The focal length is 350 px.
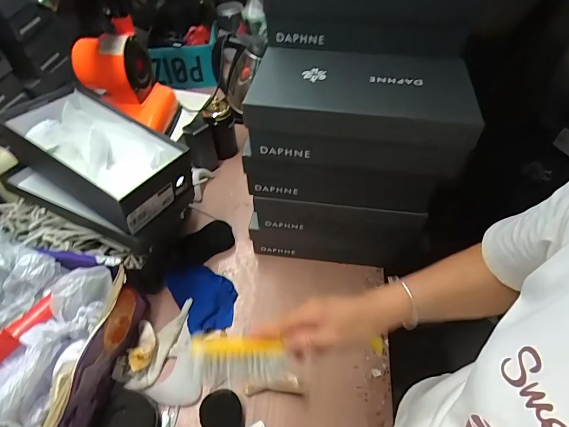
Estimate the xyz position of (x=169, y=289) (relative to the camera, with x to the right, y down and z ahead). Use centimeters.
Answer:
(-22.8, 15.0, 68.8)

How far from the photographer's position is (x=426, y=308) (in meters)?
0.401

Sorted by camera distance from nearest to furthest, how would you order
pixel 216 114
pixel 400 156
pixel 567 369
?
pixel 567 369
pixel 400 156
pixel 216 114

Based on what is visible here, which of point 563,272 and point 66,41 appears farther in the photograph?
point 66,41

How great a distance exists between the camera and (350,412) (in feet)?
1.845

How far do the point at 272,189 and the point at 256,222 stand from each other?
3.98 inches

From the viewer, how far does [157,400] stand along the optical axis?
55.9cm

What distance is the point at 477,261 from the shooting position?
40.3 cm

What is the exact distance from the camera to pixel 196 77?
42.94 inches

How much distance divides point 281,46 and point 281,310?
47.3 cm

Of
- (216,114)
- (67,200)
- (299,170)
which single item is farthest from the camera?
(216,114)

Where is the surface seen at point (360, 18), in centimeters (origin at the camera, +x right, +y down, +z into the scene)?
(10.5, -26.7, 47.2)

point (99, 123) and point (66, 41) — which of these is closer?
point (99, 123)

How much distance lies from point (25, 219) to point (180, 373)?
16.32 inches

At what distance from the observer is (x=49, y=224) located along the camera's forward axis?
62.2cm

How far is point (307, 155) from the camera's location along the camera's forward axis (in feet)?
1.631

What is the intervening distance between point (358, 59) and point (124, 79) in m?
0.482

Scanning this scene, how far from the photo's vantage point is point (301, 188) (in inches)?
22.62

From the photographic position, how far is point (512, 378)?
0.237 m

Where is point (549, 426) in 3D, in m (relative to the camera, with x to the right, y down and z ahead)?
(0.158, 0.127, 0.206)

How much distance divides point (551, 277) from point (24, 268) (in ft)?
2.177

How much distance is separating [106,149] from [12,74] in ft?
1.289

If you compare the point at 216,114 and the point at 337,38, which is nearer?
the point at 337,38
